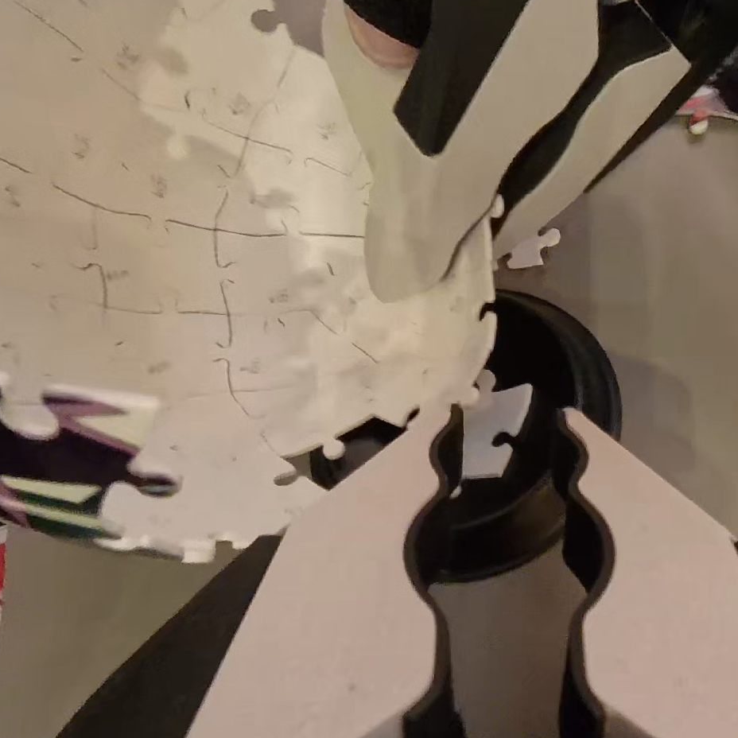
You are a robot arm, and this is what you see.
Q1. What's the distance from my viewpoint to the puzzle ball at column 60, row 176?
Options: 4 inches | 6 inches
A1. 6 inches

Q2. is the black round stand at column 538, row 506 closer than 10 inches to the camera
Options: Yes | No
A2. Yes

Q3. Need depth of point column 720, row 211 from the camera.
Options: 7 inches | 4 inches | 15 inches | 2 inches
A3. 7 inches

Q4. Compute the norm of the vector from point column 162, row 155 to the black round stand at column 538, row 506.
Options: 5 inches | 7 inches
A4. 5 inches

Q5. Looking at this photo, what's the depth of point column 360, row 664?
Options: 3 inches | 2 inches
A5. 3 inches

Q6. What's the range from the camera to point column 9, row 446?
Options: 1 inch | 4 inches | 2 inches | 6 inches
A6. 4 inches

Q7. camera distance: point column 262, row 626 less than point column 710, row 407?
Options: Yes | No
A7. Yes

